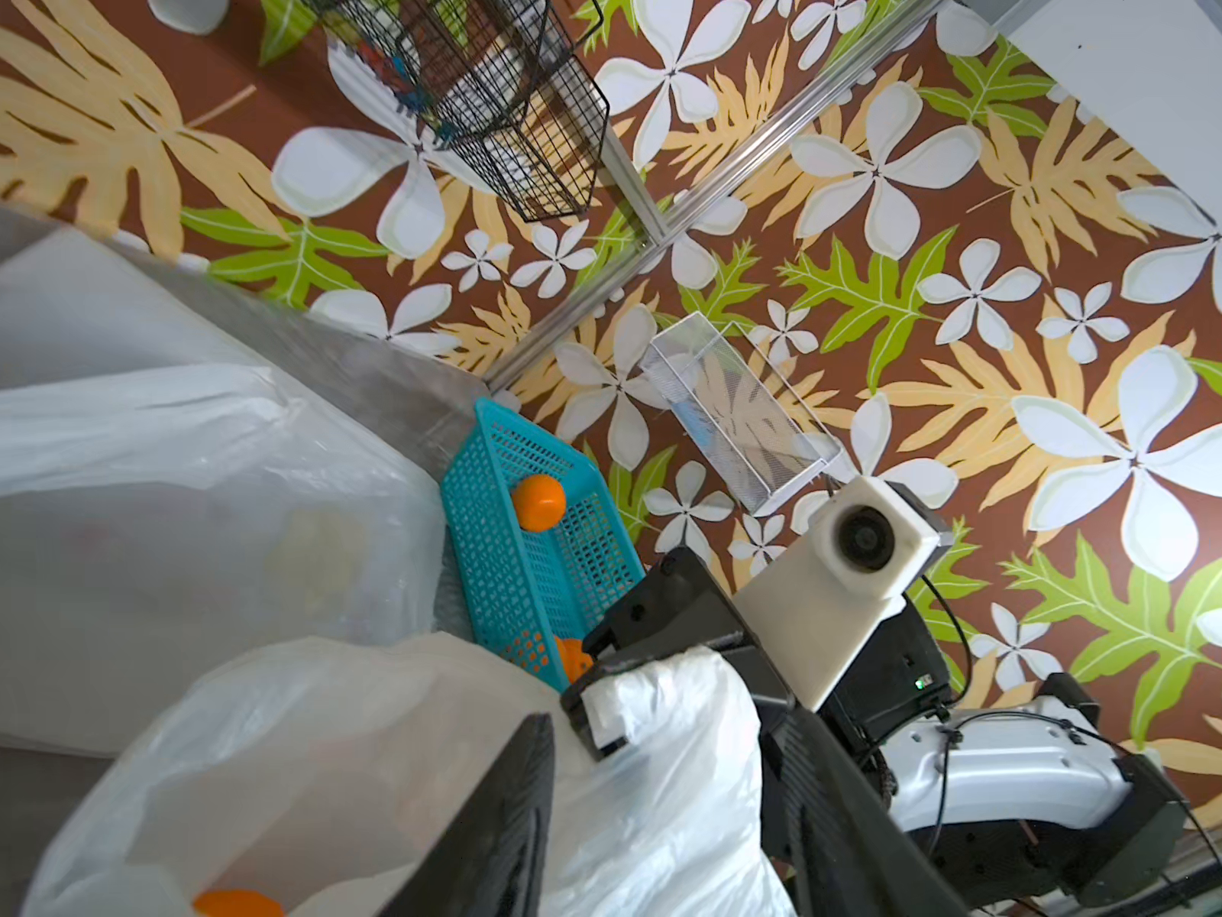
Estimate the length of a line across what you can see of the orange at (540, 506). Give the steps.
Real size ≈ 7.2 cm
Edges: (532, 475), (547, 530)
Size in the image = √((547 - 532)² + (530 - 475)²) = 57 px
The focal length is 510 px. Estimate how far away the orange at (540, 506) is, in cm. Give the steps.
Distance = focal length × real size / size in the image = 510 × 7.2 / 57 = 64.4 cm
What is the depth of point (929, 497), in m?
0.708
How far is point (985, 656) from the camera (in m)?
0.669
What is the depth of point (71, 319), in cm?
34.5
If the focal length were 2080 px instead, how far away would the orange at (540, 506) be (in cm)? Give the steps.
Distance = focal length × real size / size in the image = 2080 × 7.2 / 57 = 262.7 cm
